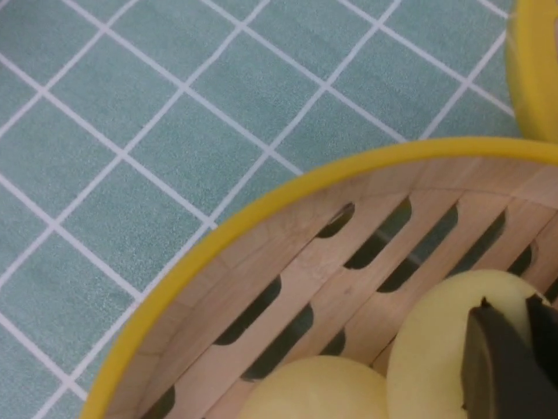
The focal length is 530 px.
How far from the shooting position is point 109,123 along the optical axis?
0.261 metres

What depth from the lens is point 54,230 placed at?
24.6 centimetres

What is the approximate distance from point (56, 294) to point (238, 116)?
0.115 meters

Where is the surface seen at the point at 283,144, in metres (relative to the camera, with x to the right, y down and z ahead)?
(0.002, -0.031, 0.249)

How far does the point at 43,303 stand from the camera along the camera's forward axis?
236 mm

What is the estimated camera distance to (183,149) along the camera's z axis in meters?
0.253

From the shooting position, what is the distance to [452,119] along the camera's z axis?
0.234m

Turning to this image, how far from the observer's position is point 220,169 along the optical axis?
0.248 m

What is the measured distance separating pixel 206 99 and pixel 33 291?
0.117m

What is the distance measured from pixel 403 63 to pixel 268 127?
71 millimetres

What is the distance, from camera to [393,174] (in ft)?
0.586

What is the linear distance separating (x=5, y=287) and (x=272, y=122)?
0.464 ft

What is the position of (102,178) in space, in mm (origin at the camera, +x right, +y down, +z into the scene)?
(-82, -14, 252)

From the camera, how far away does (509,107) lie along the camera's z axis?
22.8 centimetres

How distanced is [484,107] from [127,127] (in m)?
0.166

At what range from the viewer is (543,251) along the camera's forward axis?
181 millimetres

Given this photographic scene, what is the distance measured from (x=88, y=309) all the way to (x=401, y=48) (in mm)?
188

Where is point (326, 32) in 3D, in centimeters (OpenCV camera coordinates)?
(2.4, -8.9, 26.8)
